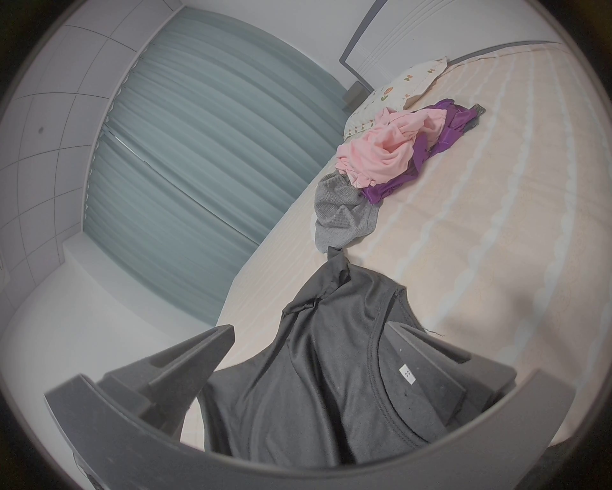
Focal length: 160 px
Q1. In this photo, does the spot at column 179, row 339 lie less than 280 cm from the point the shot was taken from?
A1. yes

